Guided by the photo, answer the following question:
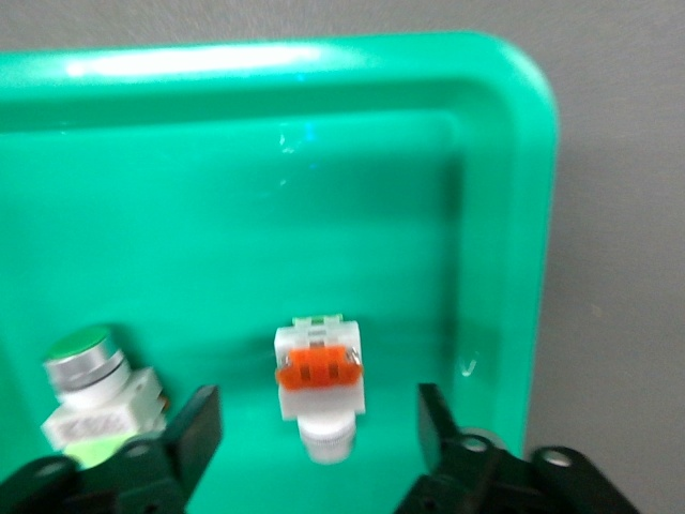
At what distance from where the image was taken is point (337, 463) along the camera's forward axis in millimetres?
232

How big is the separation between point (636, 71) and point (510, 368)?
0.134 meters

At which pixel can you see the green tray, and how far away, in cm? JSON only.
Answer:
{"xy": [192, 62], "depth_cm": 13.4}

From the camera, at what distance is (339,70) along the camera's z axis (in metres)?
0.137

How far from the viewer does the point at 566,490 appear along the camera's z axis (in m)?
0.090

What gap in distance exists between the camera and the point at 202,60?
134mm

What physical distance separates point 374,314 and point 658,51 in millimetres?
162

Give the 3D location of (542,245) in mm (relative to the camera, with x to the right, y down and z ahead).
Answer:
(75, -6, 157)

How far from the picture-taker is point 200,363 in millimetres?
207

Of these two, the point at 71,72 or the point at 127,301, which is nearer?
the point at 71,72

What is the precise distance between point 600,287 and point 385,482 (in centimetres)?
15.8

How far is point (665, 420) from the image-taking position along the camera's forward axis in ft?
0.765

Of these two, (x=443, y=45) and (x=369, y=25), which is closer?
(x=443, y=45)

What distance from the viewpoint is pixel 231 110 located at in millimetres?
162

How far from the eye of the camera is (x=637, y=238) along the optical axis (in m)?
0.195

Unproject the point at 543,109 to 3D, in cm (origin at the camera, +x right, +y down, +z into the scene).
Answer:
(6.7, -5.2, 14.0)

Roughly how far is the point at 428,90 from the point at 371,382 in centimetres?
14.2

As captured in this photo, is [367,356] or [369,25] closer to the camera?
[369,25]
